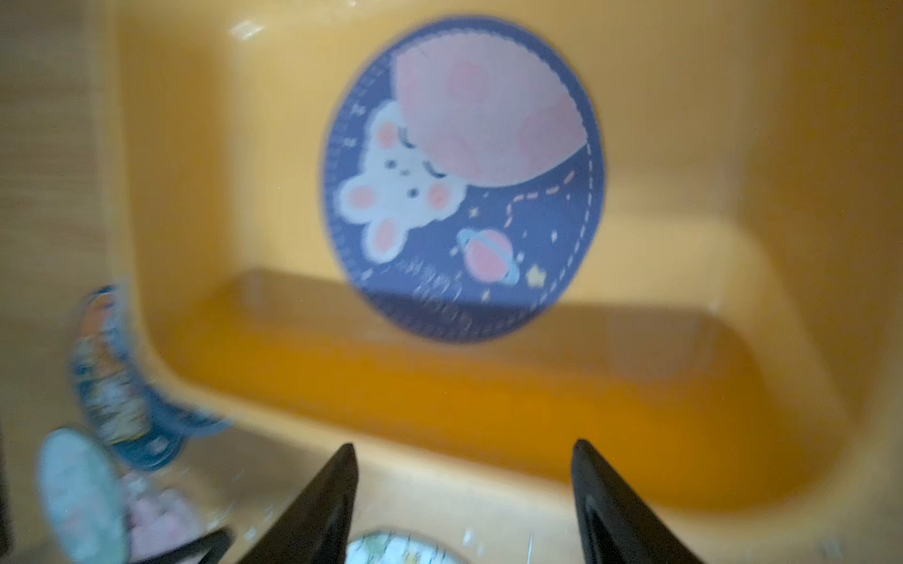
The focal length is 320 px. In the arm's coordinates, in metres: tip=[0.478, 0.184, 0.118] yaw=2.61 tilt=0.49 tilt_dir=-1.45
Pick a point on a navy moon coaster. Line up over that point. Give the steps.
Navy moon coaster: pixel (461, 180)
Spot straight below the gripper: (507, 355)
Error right in the image ≈ -0.029 m
Error up in the image ≈ 0.099 m
Image right, in the arm's axes = (cos(yaw), sin(yaw)) = (cos(2.61), sin(2.61)) = (-0.862, 0.507)
Image up, in the arm's axes = (-sin(yaw), cos(yaw)) = (-0.507, -0.862)
Move = error right × image right + error up × image up = -0.029 × (-0.862, 0.507) + 0.099 × (-0.507, -0.862) = (-0.025, -0.100) m
Goal = tip + move = (0.478, 0.184) + (-0.025, -0.100) = (0.453, 0.084) m
Distance to move = √((-0.025)² + (-0.100)²) = 0.103 m
Lined up before moving (within 0.02 m)? 0.103 ≥ 0.02, so no
